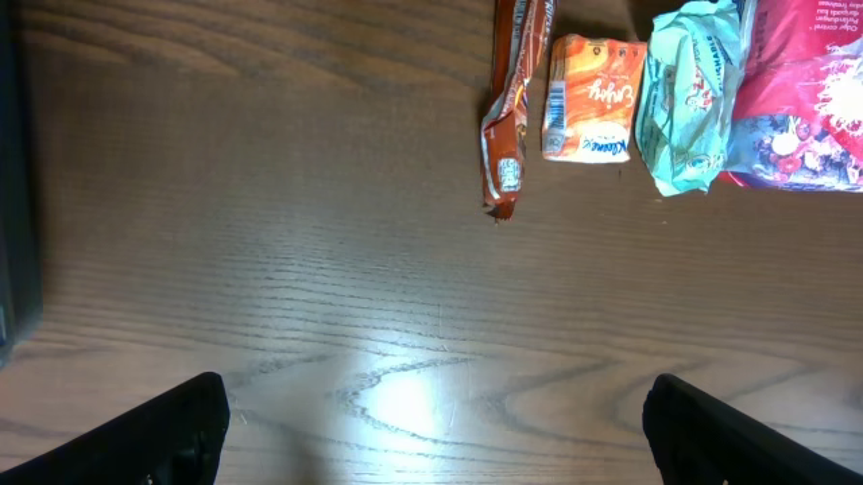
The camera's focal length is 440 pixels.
Let me know the depth of the small orange tissue pack. Use cm.
26

Width of the small orange tissue pack please. Use cm.
5

In this picture, how far from the camera is the long orange-brown snack wrapper? Use cm.
25

